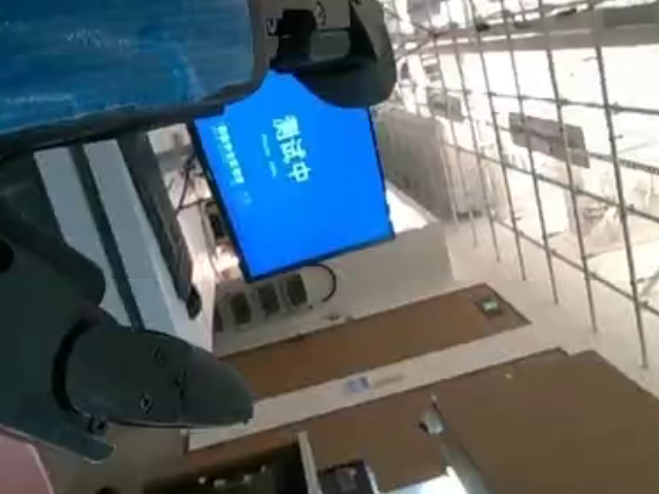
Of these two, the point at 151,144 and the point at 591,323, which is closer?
the point at 151,144

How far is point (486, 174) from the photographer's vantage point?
5107 mm

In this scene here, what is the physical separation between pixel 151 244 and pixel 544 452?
2.49 meters

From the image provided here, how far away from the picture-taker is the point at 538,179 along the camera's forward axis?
468.1cm

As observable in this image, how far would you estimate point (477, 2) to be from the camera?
15.608 ft

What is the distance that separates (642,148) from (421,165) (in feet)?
6.23

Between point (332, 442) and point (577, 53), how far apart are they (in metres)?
2.55

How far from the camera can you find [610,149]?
12.897 ft

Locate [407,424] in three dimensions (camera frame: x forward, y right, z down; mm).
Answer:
(3676, 402, 930)

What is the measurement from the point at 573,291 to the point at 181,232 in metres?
3.69

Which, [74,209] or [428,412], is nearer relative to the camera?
[74,209]

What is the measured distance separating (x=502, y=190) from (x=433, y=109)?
31.56 inches

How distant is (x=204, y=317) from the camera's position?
1.48m

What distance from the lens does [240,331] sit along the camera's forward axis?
4659mm

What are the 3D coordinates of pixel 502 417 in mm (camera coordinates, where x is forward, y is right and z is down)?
(3384, 817, 814)

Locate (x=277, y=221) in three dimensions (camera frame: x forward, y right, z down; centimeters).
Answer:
(140.9, -10.8, -5.2)

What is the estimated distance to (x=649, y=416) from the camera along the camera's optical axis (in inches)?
127.41

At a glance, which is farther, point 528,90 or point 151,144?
point 528,90

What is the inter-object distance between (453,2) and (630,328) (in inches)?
99.14

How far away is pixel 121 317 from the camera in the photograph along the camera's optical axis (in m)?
1.18

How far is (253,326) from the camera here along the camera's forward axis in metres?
4.68
